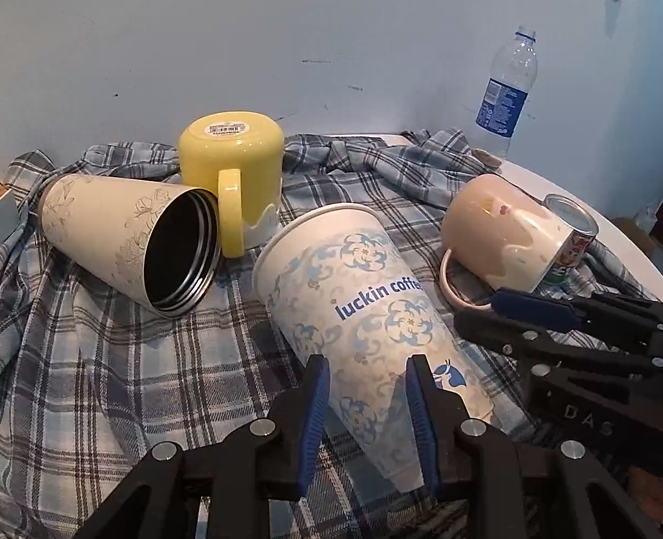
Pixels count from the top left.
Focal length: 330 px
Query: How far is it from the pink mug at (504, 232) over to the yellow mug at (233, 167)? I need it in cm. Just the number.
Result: 19.8
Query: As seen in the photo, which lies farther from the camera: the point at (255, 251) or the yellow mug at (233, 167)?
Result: point at (255, 251)
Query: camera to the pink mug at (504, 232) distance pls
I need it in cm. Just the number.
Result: 21.8
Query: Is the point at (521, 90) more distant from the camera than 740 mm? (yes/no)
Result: No
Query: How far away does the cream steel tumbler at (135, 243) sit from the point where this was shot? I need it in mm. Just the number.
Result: 158
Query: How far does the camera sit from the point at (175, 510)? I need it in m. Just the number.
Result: 0.052
